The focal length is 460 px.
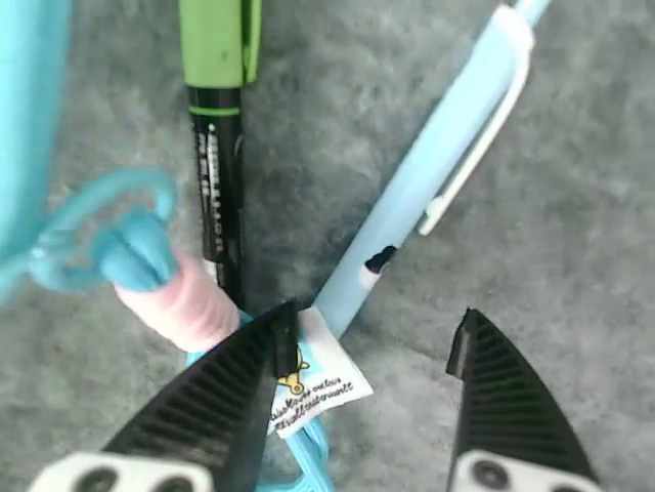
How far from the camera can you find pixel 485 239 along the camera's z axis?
12.1 centimetres

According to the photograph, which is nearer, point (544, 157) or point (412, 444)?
point (544, 157)

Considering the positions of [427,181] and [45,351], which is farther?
[45,351]

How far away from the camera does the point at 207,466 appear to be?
7.8cm

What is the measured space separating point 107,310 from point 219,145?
0.204ft

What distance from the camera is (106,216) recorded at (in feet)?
0.39

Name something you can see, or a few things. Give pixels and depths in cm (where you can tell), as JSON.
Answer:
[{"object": "limp blue cord", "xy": [135, 252]}, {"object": "green marker", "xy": [217, 103], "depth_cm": 10.2}, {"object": "light-blue pen", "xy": [430, 174], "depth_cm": 11.0}]

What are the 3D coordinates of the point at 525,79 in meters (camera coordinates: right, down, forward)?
(0.043, -0.038, 0.105)

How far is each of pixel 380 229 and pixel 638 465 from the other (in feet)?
0.39

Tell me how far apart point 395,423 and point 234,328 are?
6.3 centimetres

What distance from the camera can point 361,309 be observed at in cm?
13.0

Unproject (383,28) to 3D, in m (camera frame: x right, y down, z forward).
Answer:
(0.010, -0.048, 0.102)

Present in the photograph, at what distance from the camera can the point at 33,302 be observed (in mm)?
132

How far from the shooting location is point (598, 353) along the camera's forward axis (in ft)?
0.43

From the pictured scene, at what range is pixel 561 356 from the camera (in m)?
0.13

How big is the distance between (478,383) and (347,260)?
44mm

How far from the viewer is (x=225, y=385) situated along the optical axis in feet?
0.32
